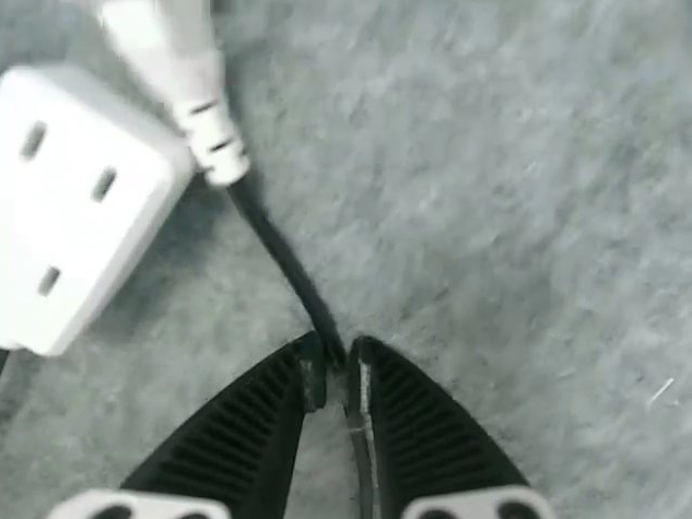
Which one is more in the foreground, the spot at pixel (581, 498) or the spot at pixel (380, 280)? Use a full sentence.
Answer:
When the spot at pixel (581, 498) and the spot at pixel (380, 280) are compared by distance to the camera, the closer is the spot at pixel (380, 280).
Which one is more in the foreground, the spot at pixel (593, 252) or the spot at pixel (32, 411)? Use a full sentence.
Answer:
When the spot at pixel (593, 252) and the spot at pixel (32, 411) are compared by distance to the camera, the closer is the spot at pixel (593, 252).
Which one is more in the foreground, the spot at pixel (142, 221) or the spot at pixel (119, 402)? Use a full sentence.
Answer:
When the spot at pixel (142, 221) and the spot at pixel (119, 402) are compared by distance to the camera, the closer is the spot at pixel (142, 221).
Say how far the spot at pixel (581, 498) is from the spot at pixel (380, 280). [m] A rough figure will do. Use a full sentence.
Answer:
As the crow flies, the spot at pixel (581, 498) to the spot at pixel (380, 280) is 0.09m.
